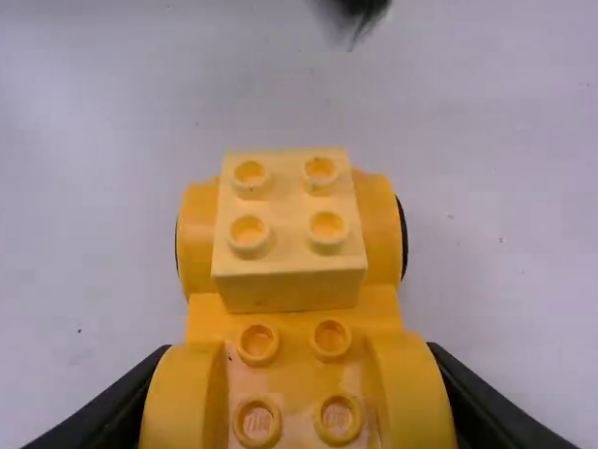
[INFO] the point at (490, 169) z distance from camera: 15 cm
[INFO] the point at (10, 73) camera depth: 19 cm
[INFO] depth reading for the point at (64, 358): 11 cm
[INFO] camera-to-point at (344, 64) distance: 19 cm
